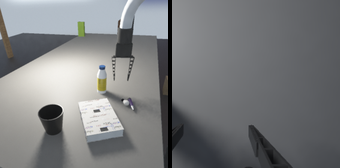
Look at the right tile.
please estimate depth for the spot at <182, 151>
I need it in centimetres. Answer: 21.0 centimetres.
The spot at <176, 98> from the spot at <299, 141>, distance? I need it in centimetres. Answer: 17.6 centimetres.
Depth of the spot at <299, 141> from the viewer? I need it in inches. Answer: 9.4 inches.
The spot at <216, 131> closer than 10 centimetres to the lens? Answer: No.
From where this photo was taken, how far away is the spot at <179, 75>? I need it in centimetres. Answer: 20.4 centimetres.
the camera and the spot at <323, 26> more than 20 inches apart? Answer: No.
